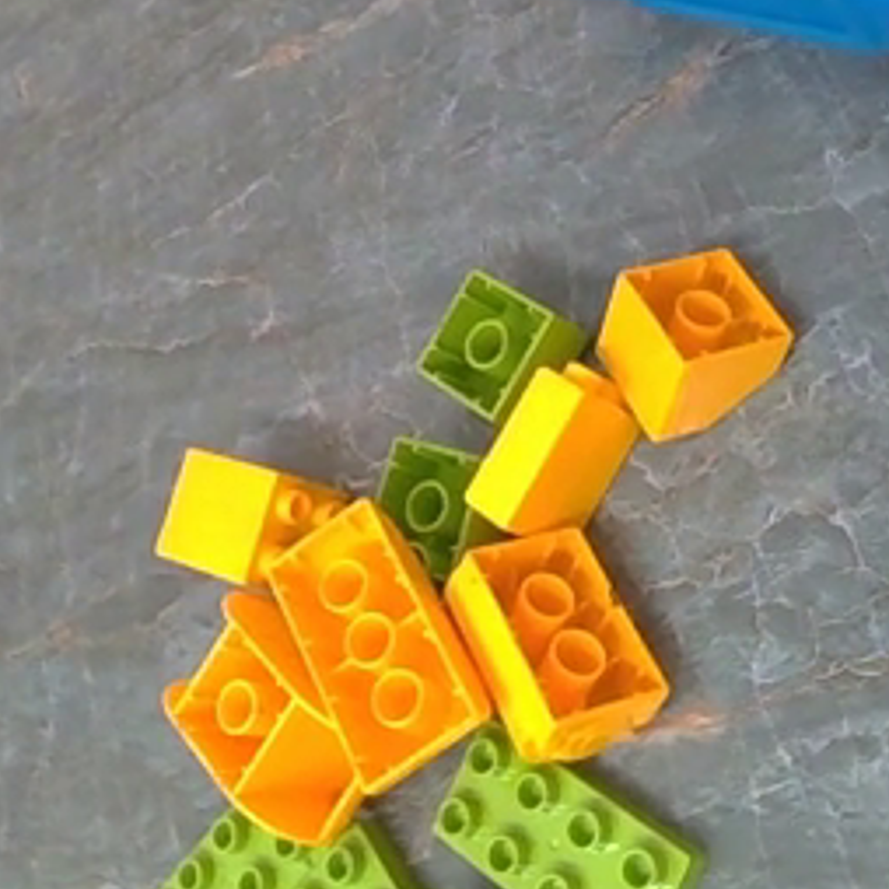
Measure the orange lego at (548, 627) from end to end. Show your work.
Real span ≈ 5.1 cm
Edges: (506, 543), (606, 743)
Span in pixels = √((606 − 506)² + (743 − 543)²) = 224 px
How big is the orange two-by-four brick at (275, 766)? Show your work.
Real span ≈ 5.4 cm
Edges: (214, 644), (313, 842)
Span in pixels = √((313 − 214)² + (842 − 644)²) = 221 px
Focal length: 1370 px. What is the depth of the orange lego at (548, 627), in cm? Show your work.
Distance = focal length × real span ÷ span in pixels = 1370 × 5.1 ÷ 224 = 31.2 cm
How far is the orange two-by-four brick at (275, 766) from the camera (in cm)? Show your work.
Distance = focal length × real span ÷ span in pixels = 1370 × 5.4 ÷ 221 = 33.5 cm
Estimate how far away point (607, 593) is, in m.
0.328
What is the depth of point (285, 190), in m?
0.456
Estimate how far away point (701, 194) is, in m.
0.360
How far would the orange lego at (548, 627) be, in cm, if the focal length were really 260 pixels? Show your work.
Distance = focal length × real span ÷ span in pixels = 260 × 5.1 ÷ 224 = 5.9 cm
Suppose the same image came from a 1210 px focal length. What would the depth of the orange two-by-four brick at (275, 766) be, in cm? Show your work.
Distance = focal length × real span ÷ span in pixels = 1210 × 5.4 ÷ 221 = 29.6 cm
